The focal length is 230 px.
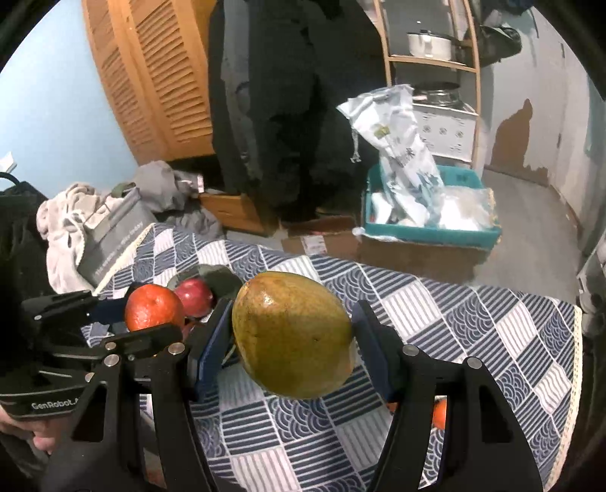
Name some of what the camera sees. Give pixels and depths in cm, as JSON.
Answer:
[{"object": "green mango", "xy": [294, 335], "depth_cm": 9.5}]

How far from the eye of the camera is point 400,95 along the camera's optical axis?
45.0 cm

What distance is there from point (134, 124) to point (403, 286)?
126.8 centimetres

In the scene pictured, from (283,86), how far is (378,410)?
0.65m

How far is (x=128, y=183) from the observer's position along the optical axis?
0.71 metres

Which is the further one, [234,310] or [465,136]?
[465,136]

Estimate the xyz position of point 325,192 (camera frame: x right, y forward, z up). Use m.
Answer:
(0.103, 0.730, 0.166)

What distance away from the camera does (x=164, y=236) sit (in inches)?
23.30

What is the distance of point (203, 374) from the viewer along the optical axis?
68mm

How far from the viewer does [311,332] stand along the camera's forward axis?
0.315ft

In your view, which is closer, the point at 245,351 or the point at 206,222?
the point at 245,351

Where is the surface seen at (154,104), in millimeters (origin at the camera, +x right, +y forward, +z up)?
(-573, 710, 579)

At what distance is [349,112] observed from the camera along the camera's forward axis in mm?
436

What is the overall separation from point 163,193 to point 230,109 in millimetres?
474

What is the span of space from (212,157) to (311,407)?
3.383 feet

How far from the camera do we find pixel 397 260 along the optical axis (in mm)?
547

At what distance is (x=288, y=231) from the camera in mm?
921

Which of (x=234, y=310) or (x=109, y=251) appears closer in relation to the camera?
(x=234, y=310)
